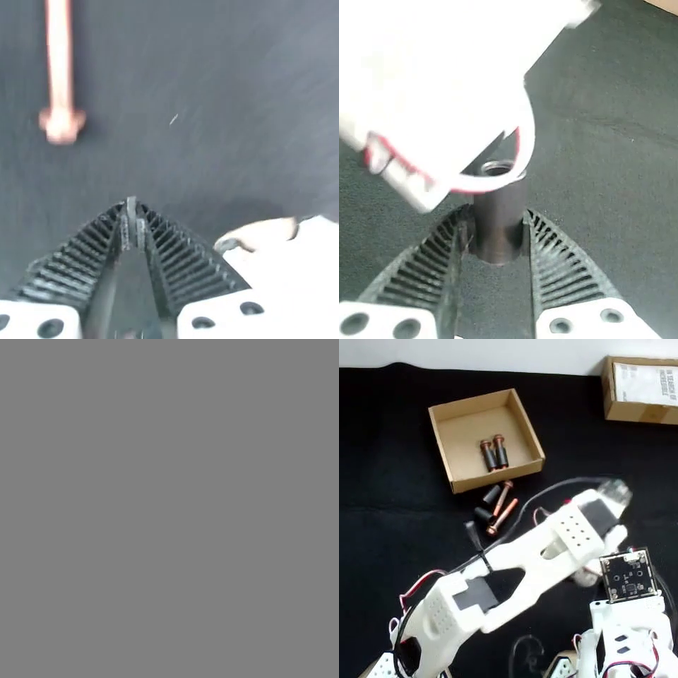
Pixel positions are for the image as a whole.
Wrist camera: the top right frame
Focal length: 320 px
Input: Estimate the distance between the camera and the sleeve seen at [498, 212]. Give it in centimetres. Number only.
Output: 11.8
Input: camera to pixel [614, 229] distance pls
Give it in centimetres. Number only.
Output: 28.3
Input: Estimate depth: pixel [676, 210]. Give it in centimetres. Number only.
Output: 30.7
